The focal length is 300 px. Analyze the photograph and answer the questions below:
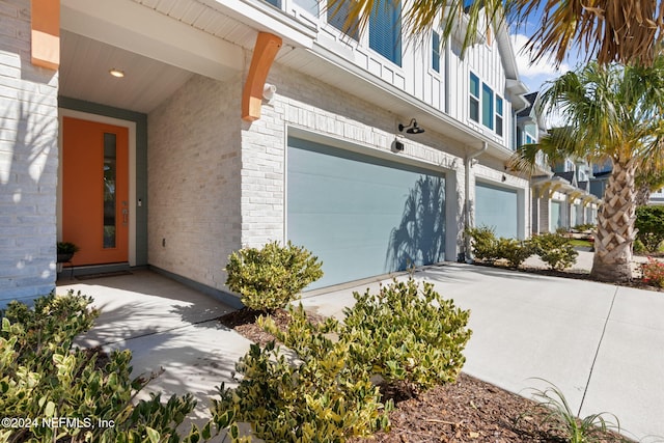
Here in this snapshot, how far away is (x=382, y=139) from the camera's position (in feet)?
21.4

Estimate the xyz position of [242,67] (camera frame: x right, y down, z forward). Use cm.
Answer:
(-131, -225, 440)

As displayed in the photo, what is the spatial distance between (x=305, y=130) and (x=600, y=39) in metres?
3.71

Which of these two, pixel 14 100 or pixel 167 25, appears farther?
pixel 167 25

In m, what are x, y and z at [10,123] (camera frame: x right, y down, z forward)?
(-3.03, -0.92, 2.83)

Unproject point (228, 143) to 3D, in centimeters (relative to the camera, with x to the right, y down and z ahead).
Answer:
(-156, -118, 455)

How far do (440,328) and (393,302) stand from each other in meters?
0.48

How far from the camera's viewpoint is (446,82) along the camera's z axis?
26.5 feet

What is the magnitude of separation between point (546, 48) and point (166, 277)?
22.8ft

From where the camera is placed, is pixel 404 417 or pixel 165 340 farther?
pixel 165 340

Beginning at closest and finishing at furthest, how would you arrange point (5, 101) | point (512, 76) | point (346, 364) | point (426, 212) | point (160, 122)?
point (346, 364) < point (5, 101) < point (160, 122) < point (426, 212) < point (512, 76)

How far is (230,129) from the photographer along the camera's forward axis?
4520 mm

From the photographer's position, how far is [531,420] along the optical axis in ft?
6.83

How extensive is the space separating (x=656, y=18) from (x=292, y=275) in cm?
396

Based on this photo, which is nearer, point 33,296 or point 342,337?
point 342,337

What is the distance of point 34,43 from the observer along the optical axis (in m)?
2.85

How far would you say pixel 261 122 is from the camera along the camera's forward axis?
4465 millimetres

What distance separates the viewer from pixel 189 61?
4199 mm

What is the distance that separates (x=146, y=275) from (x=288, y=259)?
414 cm

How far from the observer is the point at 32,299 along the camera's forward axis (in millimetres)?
2957

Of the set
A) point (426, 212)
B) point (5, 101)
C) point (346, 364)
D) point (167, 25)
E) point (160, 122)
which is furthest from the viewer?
point (426, 212)

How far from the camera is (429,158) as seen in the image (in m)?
7.89

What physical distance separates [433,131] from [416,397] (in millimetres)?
7279
